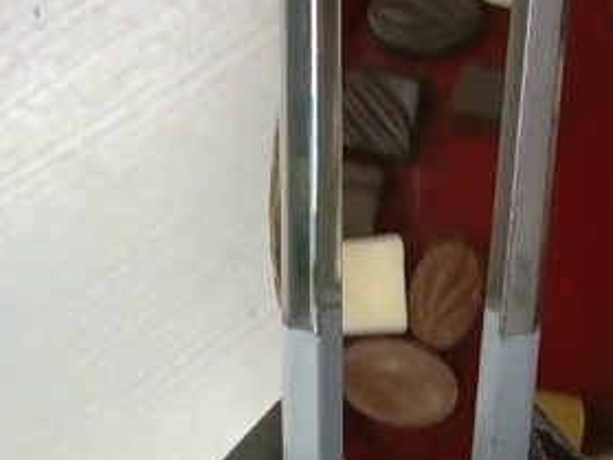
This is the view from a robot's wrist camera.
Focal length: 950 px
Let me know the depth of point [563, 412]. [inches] Approximately 10.5 inches
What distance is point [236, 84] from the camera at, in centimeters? Approximately 30.2 centimeters
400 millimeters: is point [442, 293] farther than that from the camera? No
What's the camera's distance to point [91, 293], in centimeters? Approximately 31.0 centimeters
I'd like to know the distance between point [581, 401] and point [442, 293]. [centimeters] Approximately 5.6 centimeters
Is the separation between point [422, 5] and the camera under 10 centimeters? No
